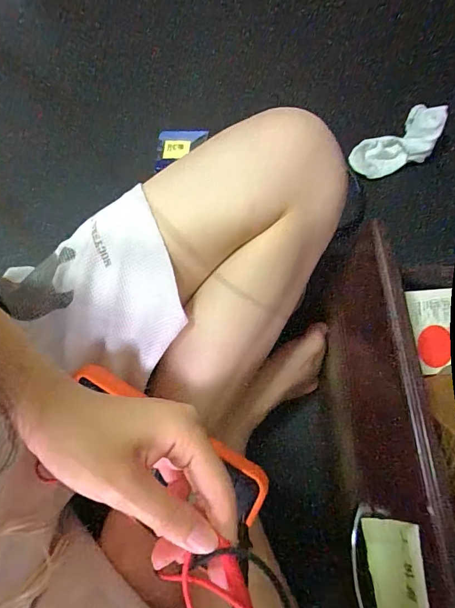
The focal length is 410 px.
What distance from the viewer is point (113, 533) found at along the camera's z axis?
1.135ft

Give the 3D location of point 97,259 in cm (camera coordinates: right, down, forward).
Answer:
(-11.5, -3.9, 36.1)

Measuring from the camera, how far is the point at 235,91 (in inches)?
17.83

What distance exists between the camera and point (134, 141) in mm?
467

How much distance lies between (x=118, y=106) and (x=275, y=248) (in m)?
0.208

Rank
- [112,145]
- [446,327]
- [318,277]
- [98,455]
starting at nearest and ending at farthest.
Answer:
1. [98,455]
2. [446,327]
3. [112,145]
4. [318,277]

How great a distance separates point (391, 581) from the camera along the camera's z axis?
303 millimetres

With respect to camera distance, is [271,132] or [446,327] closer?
[271,132]

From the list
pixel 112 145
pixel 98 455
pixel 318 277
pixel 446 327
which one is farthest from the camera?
pixel 318 277

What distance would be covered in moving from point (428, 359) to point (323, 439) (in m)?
0.139

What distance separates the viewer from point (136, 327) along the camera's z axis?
1.184ft

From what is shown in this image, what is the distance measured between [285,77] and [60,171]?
27.1cm

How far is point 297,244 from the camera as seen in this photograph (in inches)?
14.07

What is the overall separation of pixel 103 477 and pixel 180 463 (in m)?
0.039

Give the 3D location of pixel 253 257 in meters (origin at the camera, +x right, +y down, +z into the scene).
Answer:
(0.022, -0.040, 0.352)

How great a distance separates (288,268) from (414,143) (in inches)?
14.81

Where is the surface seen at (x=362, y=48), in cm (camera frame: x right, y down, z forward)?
(14.4, -27.3, 44.1)

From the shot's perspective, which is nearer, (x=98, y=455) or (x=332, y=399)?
(x=98, y=455)

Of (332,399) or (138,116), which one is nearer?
(138,116)

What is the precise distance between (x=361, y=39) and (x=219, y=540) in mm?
472

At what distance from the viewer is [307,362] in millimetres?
435

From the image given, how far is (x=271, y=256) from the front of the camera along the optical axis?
35.3 centimetres

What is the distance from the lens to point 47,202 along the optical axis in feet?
1.521
